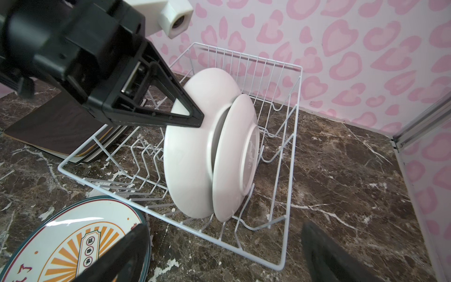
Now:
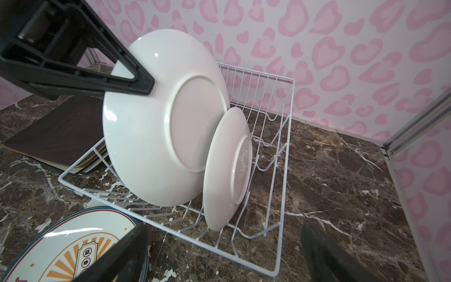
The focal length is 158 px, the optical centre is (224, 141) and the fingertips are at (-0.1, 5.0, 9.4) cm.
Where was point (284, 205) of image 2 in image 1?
[290, 197]
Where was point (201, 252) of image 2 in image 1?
[203, 243]
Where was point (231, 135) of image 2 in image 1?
[240, 124]
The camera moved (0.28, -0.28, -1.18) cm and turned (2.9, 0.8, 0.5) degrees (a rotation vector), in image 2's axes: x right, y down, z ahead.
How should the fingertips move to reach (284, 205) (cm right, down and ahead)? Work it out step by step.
Match in image 1: (290, 197)
Lens distortion: small
With the camera's turn undone = (290, 197) rotated by (-2.9, -0.8, -0.5) degrees = (289, 205)
Disparity in x = 289 - 284 = 5 px, too small to triangulate
Depth by eye ≈ 23.1 cm
Right of the camera ≈ 8.8 cm
Down from the camera ≈ 8.7 cm
From the fingertips = (right, down, depth) - fingertips = (8.8, 8.7, 23.1) - (-0.1, 5.0, 9.4) = (8.9, 3.7, 13.7) cm
If I closed now, would that point be between the fingertips? no
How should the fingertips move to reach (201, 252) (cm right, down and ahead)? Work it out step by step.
Match in image 1: (203, 243)
Lens distortion: small
With the camera's turn undone = (203, 243) rotated by (-2.9, -0.8, -0.5) degrees = (201, 255)
Disparity in y = 255 - 252 = 3 px, too small to triangulate
Depth by eye ≈ 28.5 cm
Right of the camera ≈ -4.1 cm
Down from the camera ≈ 18.9 cm
From the fingertips = (right, down, depth) - fingertips = (-4.1, 18.9, 28.5) - (-0.1, 5.0, 9.4) = (-4.0, 13.9, 19.1) cm
If I closed now, would that point be between the fingertips? no
